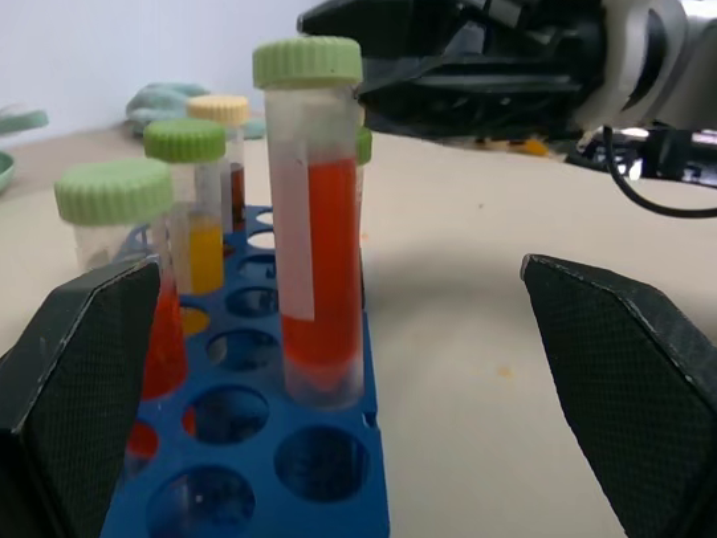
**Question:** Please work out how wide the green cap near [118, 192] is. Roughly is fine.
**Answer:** 33 millimeters

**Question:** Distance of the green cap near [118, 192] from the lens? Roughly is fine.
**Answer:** 143 millimeters

